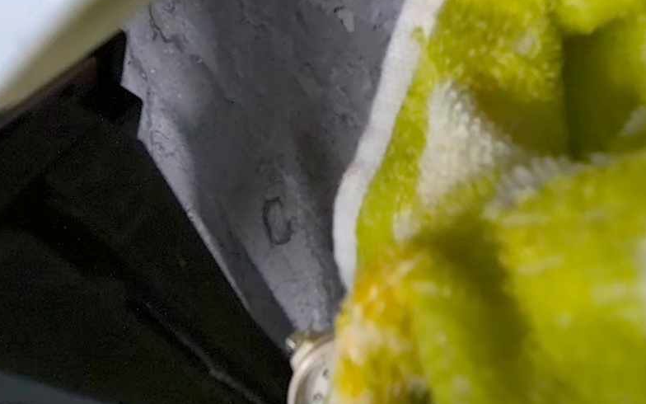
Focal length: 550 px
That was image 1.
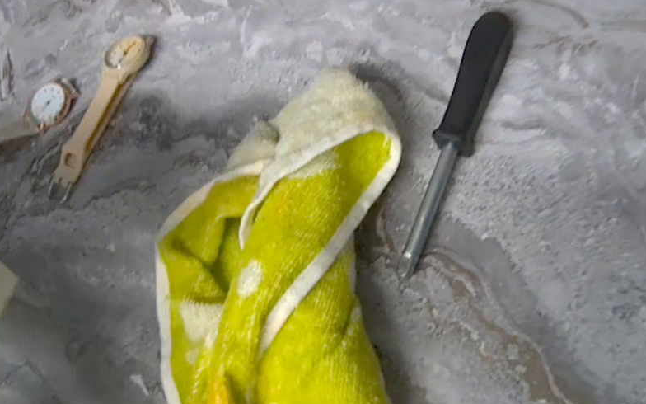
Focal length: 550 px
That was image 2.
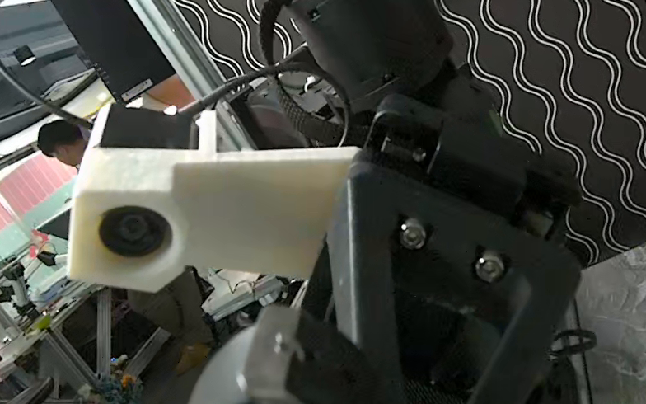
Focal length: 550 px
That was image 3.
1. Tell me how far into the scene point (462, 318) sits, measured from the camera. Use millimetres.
143 millimetres
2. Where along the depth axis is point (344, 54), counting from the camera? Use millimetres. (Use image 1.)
131 millimetres
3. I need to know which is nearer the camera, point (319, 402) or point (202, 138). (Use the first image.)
point (319, 402)
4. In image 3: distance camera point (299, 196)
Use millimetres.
177 millimetres
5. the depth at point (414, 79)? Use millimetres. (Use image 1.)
97 millimetres
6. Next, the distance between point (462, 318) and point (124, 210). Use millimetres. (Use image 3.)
96 millimetres
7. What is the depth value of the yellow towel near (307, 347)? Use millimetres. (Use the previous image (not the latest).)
235 millimetres
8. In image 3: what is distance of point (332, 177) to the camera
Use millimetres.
176 millimetres
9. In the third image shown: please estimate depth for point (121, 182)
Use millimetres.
156 millimetres
